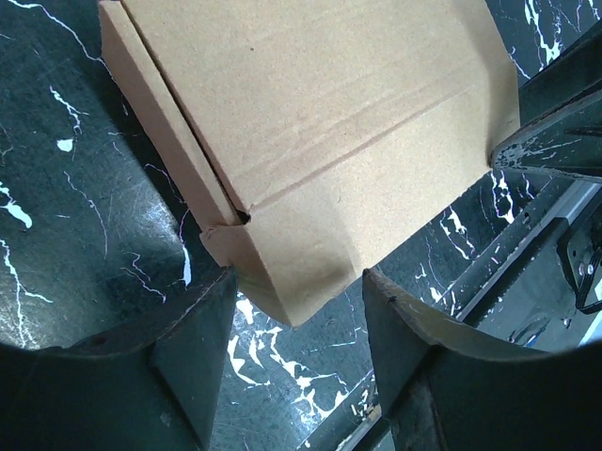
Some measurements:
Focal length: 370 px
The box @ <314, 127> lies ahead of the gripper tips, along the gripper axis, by 3.8 centimeters.
